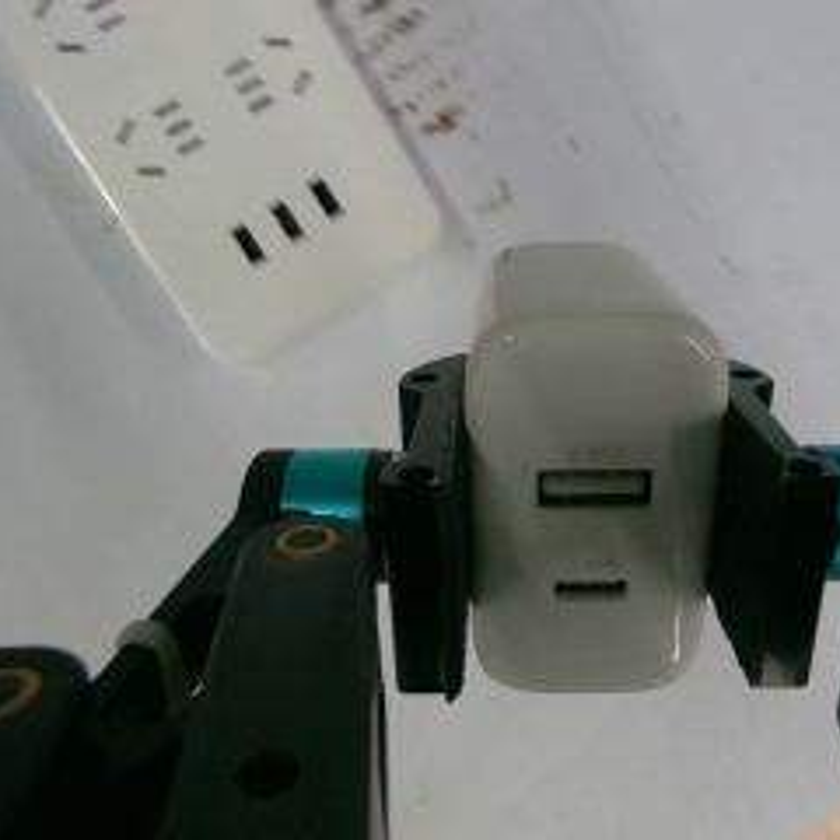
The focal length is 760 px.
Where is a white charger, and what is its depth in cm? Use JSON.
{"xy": [593, 393], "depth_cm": 9.1}
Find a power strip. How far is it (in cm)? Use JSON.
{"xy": [222, 124], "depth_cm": 23.2}
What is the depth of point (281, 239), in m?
0.237
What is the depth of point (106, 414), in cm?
26.2
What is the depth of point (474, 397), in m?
0.092
